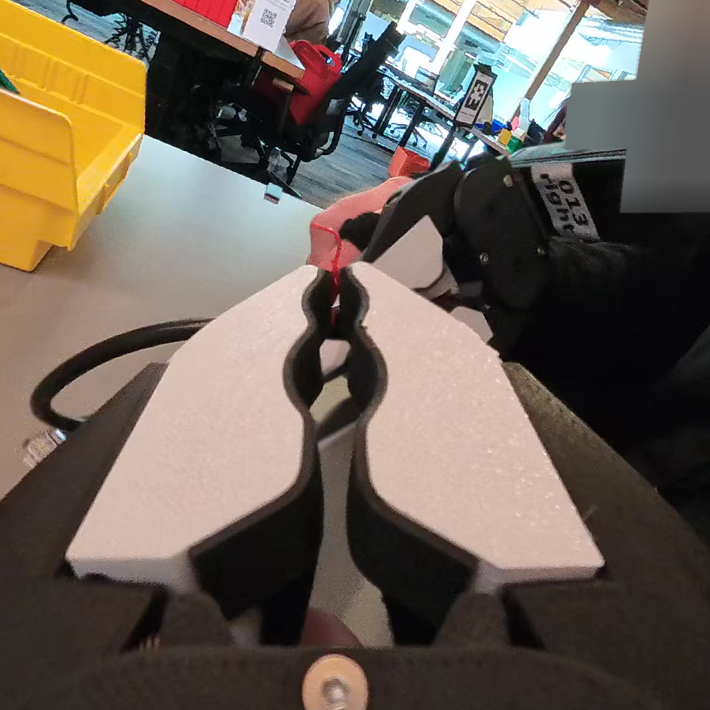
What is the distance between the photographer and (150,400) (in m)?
0.09

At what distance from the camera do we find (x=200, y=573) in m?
0.07

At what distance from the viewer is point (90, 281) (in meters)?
0.34

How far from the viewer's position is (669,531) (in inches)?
2.75

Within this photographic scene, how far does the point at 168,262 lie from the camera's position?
15.82 inches

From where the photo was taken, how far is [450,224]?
0.24 meters

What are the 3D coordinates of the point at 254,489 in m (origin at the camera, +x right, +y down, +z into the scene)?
(-0.014, 0.017, 0.073)

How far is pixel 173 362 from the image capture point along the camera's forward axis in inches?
3.69

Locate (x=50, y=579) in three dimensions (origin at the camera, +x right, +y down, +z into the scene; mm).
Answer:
(-35, 25, 63)

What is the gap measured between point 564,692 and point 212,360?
67mm

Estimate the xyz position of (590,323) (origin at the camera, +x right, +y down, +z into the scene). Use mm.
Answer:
(160, -25, 379)

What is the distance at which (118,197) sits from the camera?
0.45 meters

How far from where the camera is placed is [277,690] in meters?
0.05
